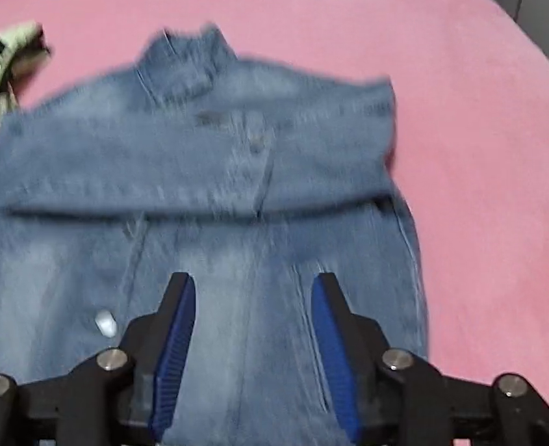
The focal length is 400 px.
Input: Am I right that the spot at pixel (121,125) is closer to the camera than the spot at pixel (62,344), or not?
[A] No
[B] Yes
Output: [A] No
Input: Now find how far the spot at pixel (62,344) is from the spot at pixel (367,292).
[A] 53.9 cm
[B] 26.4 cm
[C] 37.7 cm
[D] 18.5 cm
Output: [B] 26.4 cm
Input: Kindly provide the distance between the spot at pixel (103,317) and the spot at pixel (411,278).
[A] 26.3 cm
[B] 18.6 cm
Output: [A] 26.3 cm
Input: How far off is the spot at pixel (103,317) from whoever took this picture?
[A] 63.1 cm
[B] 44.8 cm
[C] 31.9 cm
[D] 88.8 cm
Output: [C] 31.9 cm
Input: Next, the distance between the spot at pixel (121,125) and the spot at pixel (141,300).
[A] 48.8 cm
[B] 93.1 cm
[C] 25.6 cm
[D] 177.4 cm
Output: [C] 25.6 cm
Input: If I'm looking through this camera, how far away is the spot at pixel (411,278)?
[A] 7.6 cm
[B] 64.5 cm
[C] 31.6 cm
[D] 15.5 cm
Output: [C] 31.6 cm
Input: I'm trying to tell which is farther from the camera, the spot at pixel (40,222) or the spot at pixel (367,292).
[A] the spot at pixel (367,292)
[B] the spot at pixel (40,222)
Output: [B] the spot at pixel (40,222)
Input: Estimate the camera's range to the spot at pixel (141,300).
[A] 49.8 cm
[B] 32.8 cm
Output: [B] 32.8 cm
